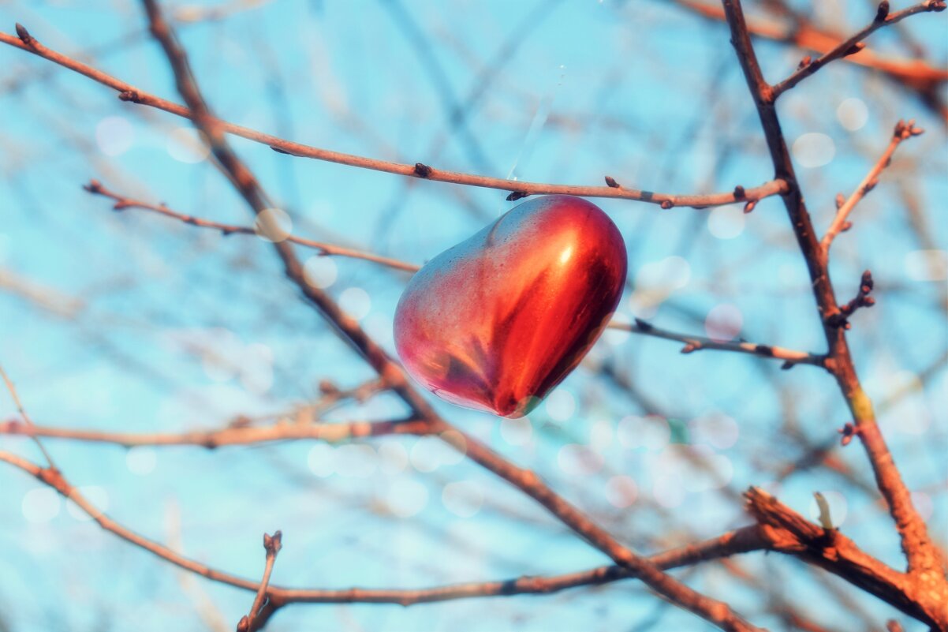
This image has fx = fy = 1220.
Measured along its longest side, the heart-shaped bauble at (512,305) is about 6.5 centimeters.
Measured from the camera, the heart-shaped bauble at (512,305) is 31.4 centimeters away.
